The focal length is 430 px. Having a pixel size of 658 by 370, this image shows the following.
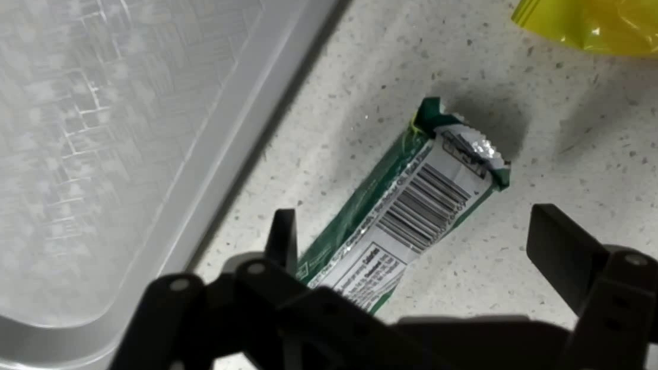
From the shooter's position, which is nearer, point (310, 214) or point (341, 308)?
point (341, 308)

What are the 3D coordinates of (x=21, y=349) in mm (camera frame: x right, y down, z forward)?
(-149, 80, 213)

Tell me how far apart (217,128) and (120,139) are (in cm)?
4.1

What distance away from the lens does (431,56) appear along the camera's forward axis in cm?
17.0

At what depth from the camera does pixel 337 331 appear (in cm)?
8.3

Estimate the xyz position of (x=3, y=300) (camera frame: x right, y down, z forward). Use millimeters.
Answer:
(-157, 56, 211)

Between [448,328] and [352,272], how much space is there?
89 mm

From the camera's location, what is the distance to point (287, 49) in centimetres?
15.1

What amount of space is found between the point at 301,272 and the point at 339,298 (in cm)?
10.4

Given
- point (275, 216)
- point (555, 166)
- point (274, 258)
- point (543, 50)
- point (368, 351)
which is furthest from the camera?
point (555, 166)

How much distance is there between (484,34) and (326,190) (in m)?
0.091

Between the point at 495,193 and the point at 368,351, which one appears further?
the point at 495,193

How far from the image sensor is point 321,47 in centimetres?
16.8

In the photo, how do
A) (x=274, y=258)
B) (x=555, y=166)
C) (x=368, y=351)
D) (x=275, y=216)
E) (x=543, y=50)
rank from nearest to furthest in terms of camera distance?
(x=368, y=351), (x=274, y=258), (x=275, y=216), (x=543, y=50), (x=555, y=166)

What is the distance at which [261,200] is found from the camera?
0.643 ft

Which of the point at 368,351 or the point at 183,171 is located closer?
the point at 368,351

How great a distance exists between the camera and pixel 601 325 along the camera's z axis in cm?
8.2

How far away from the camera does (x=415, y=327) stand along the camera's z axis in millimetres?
93

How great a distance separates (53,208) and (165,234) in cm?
5.0

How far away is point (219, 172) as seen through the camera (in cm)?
17.1

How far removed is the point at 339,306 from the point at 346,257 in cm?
8.7

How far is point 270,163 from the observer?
0.617ft

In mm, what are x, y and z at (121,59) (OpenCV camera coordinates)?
(-79, -48, 164)
